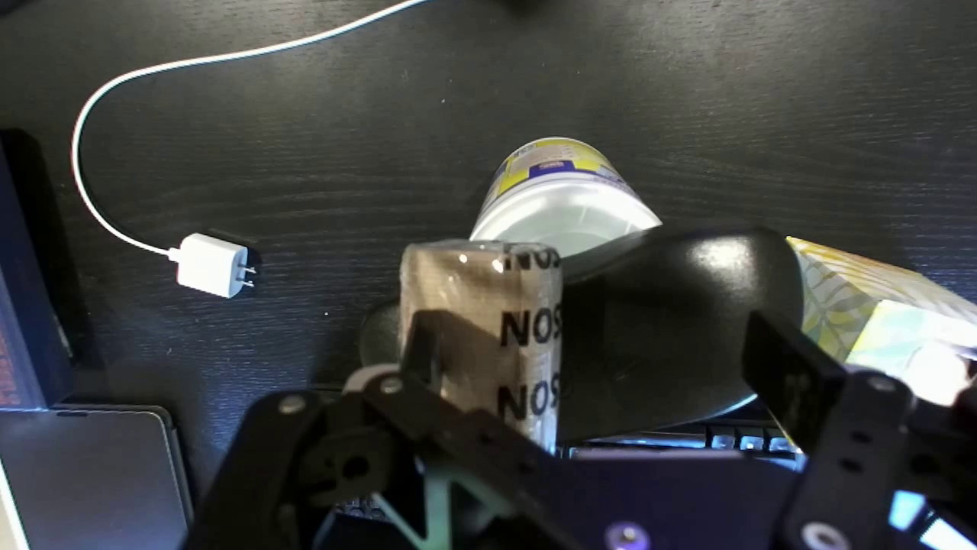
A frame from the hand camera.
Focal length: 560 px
Q: will need to grip the white charger plug at (211,258), how wide is it
In m, please. Roughly is fine. Tell me briefly.
A: 0.04 meters or so.
